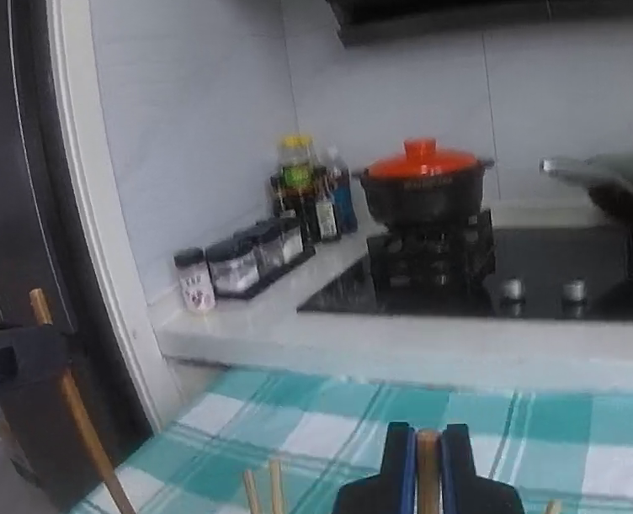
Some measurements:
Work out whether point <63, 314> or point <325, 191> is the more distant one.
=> point <325, 191>
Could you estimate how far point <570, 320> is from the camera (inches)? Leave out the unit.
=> 23.2
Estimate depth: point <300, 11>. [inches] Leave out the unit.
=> 45.3
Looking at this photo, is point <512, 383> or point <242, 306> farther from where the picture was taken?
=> point <242, 306>
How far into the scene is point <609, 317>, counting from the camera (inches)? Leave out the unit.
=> 22.4
